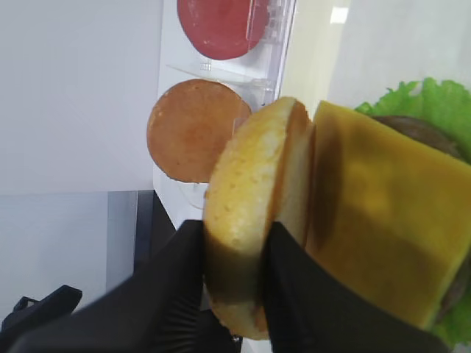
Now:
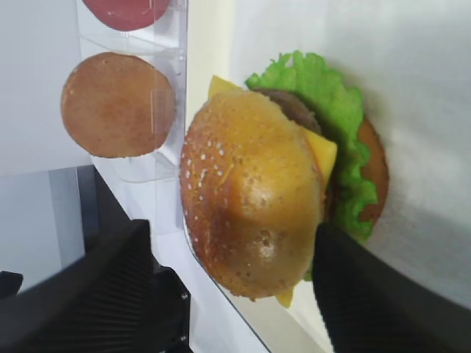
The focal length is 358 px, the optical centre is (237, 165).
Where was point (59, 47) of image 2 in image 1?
[139, 77]
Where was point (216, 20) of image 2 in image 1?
[317, 50]
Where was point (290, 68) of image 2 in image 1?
[415, 96]
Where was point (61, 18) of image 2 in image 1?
[145, 51]
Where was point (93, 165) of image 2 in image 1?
[153, 191]
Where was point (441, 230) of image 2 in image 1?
out of view
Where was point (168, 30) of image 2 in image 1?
[255, 62]
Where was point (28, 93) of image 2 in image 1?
[105, 117]
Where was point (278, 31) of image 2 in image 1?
[394, 61]
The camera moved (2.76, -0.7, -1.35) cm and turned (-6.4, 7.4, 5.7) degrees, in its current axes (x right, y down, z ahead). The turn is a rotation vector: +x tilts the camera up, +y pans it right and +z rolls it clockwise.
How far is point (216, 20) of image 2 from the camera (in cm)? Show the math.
In image 1: (317, 50)
Lens distortion: small
With the camera's turn undone = (317, 50) rotated by (6.4, -7.4, -5.7) degrees = (258, 1)
Parallax in x = 258 - 216 = 42 px
Pixels from centre = 258 - 237 = 21 px
Depth = (focal length * move right - pixels from centre * move ahead) / parallax = (358 * 2.76 - 21 * (-1.35)) / 42 = (988.08 - (-28.35)) / 42 = 1016.43 / 42 = 24.2 cm
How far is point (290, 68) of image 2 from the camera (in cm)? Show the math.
In image 1: (415, 96)
Lens distortion: small
With the camera's turn undone = (415, 96) rotated by (6.4, -7.4, -5.7) degrees = (356, 43)
Parallax in x = 356 - 290 = 66 px
Pixels from centre = 356 - 237 = 119 px
Depth = (focal length * move right - pixels from centre * move ahead) / parallax = (358 * 2.76 - 119 * (-1.35)) / 66 = (988.08 - (-160.65)) / 66 = 1148.73 / 66 = 17.4 cm
